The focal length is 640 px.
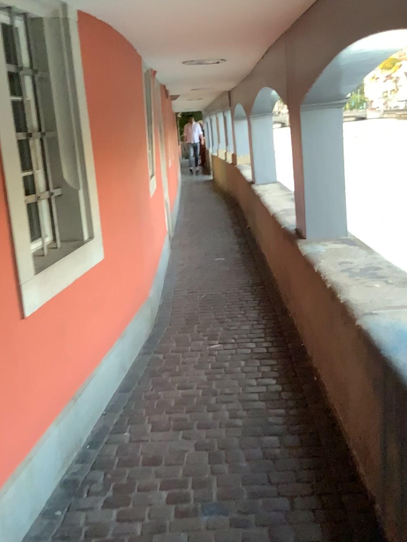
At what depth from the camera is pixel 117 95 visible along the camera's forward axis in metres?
3.87

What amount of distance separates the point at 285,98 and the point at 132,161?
1.05 m

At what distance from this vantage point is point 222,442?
287cm

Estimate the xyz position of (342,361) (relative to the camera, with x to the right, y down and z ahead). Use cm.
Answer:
(60, 39, 276)

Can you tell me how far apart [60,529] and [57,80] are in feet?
6.40

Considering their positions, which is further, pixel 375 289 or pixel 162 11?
pixel 162 11

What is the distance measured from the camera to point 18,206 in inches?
96.3

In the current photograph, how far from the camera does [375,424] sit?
211 cm

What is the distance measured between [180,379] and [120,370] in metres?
0.36

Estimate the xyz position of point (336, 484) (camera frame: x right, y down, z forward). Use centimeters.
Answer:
(51, 82, 248)

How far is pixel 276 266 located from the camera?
4.38 m

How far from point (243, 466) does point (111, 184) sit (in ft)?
6.13

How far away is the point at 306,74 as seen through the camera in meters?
3.56

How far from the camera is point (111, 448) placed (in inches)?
113

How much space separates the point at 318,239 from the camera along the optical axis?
4.10 m

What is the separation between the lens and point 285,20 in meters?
3.42

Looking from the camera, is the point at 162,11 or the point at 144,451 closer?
the point at 144,451

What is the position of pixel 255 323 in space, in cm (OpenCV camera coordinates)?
(36, 36, 447)

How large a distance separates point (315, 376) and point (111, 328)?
116cm

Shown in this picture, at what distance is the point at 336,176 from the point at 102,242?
1.58 m
